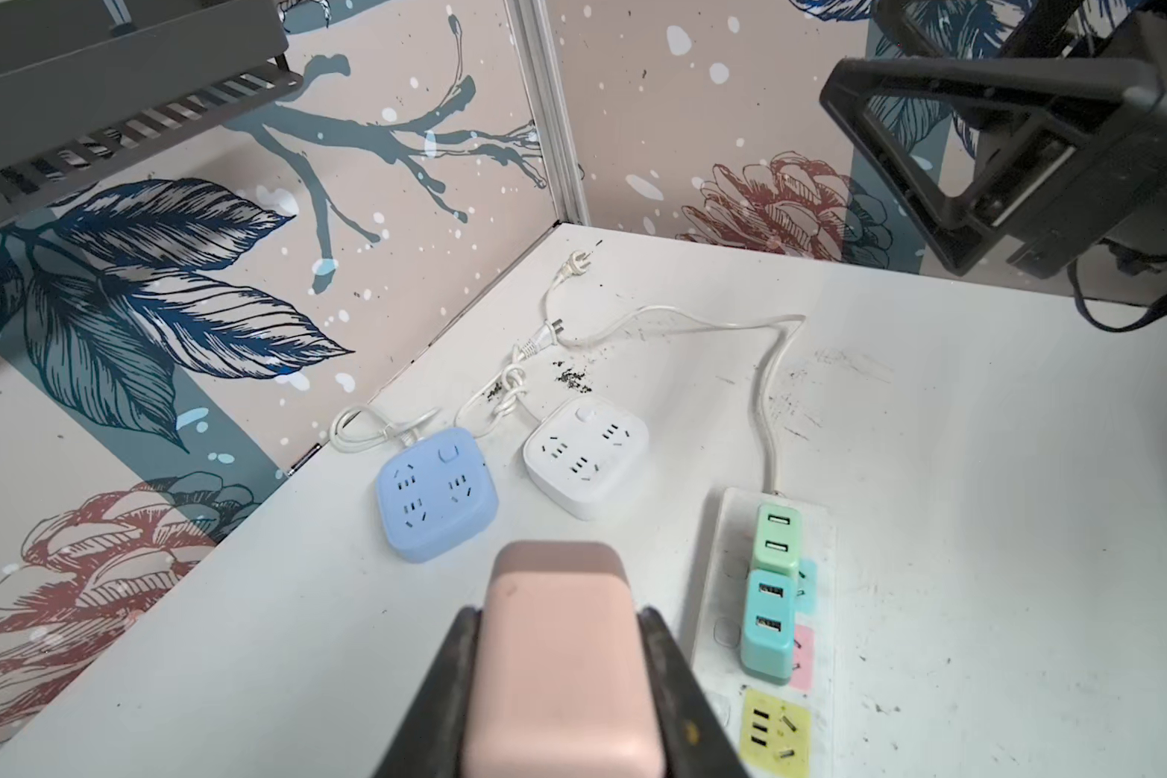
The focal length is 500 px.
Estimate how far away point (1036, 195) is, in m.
0.155
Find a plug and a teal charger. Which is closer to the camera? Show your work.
Plug: at (438, 500), depth ≈ 44.1 cm
Teal charger: at (766, 638), depth ≈ 26.9 cm
Compare the depths: 26.9 < 44.1
Answer: teal charger
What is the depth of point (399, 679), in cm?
37.3
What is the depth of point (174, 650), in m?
0.434
